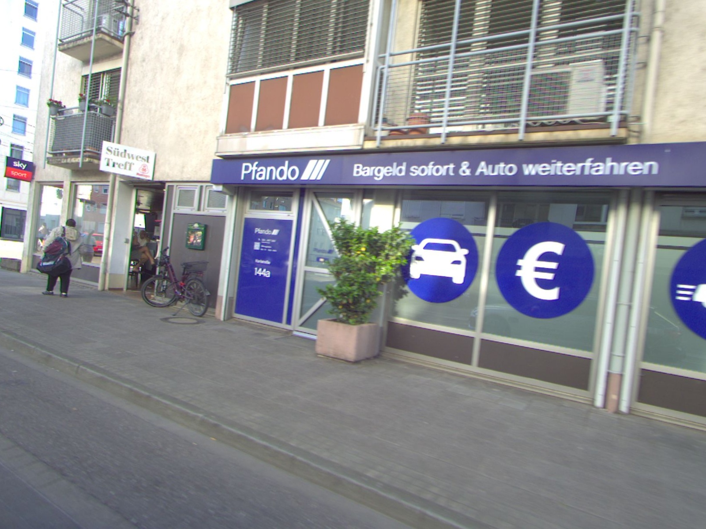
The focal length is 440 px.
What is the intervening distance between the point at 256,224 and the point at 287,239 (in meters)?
0.82

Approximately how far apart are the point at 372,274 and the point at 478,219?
11.9 feet

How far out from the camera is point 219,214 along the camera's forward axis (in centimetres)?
868

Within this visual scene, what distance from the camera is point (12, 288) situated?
32.2 ft

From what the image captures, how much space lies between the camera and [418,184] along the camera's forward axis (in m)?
5.89

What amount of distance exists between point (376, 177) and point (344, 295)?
169 centimetres

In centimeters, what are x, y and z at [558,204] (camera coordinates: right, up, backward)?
(301, 85, -635)

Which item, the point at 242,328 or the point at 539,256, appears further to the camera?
the point at 242,328

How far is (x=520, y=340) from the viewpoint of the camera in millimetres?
5635

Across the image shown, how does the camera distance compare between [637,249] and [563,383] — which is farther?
[563,383]

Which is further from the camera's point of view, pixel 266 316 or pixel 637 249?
pixel 266 316

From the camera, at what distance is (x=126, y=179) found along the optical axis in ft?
34.9

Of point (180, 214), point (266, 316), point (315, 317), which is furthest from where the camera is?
point (180, 214)

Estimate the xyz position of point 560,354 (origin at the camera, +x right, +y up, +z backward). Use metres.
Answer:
(2.58, -1.07, -5.35)

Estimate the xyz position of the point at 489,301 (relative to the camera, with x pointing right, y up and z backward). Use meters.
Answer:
(1.85, -0.49, -5.88)

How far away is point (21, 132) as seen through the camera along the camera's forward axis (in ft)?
149

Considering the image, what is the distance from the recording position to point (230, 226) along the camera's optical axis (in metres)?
8.43

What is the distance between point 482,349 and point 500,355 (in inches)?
9.4

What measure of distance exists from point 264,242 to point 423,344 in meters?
3.53

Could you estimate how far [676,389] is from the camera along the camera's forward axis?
4715 millimetres

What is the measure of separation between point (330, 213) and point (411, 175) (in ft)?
6.04

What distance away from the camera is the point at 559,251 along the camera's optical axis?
18.0 ft

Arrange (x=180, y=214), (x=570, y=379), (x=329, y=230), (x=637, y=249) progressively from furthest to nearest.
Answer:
(x=180, y=214)
(x=329, y=230)
(x=570, y=379)
(x=637, y=249)
